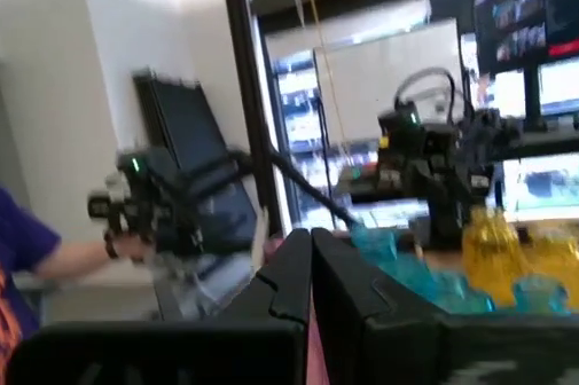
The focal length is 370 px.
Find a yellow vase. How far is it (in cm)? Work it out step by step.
Position in the image: (493, 260)
Edge pixels: (464, 261), (522, 252)
Size in pixels = √((522 − 464)² + (261 − 252)²) = 59 px
Real size ≈ 5.8 cm
Depth = focal length × real size ÷ size in pixels = 370 × 5.8 ÷ 59 = 36.4 cm
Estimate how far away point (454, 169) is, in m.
0.571
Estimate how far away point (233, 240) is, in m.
0.965
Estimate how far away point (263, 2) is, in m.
3.813
